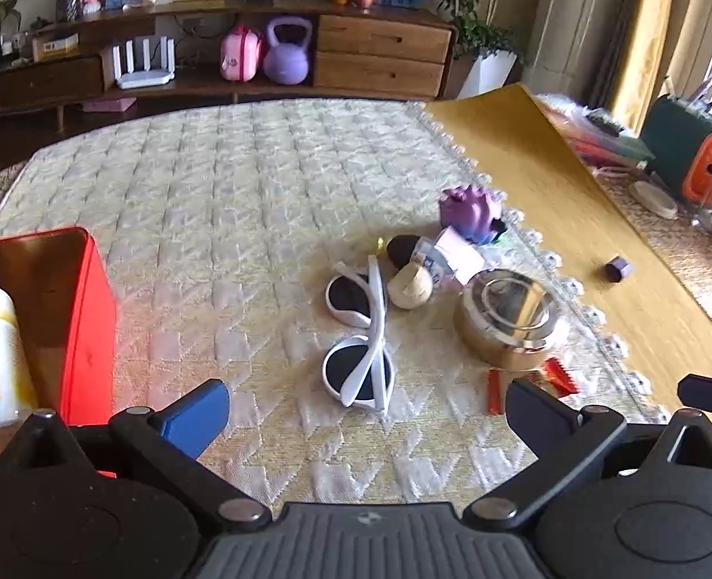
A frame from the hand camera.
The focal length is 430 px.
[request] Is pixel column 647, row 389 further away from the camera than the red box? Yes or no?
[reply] Yes.
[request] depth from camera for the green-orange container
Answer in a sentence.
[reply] I'd estimate 45.4 centimeters.
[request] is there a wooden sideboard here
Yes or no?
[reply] Yes.
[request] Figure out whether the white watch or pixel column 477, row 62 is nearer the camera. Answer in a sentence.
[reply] No white watch in view, so I can't say.
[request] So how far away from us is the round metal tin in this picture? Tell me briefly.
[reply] Roughly 27.0 centimeters from the viewpoint.
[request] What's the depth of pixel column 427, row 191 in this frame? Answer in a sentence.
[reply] That's 41.8 centimeters.
